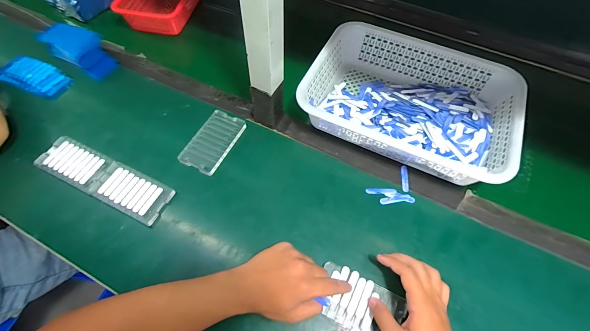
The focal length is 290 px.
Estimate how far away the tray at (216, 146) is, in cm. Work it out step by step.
Edges: (230, 115), (193, 167)
Actual size ≈ 11.5 cm
Size in the image = √((230 - 193)² + (167 - 115)²) = 64 px
Depth = focal length · actual size / size in the image = 290 · 11.5 / 64 = 52.1 cm
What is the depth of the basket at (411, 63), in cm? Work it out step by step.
Edges: (302, 77), (522, 150)
Actual size ≈ 43.3 cm
Size in the image = √((522 - 302)² + (150 - 77)²) = 232 px
Depth = focal length · actual size / size in the image = 290 · 43.3 / 232 = 54.1 cm
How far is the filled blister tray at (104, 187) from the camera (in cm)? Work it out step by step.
Edges: (48, 148), (162, 210)
Actual size ≈ 21.5 cm
Size in the image = √((162 - 48)² + (210 - 148)²) = 130 px
Depth = focal length · actual size / size in the image = 290 · 21.5 / 130 = 48.0 cm
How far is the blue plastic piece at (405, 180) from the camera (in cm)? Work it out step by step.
Edges: (403, 165), (405, 192)
Actual size ≈ 4.7 cm
Size in the image = √((405 - 403)² + (192 - 165)²) = 27 px
Depth = focal length · actual size / size in the image = 290 · 4.7 / 27 = 50.5 cm
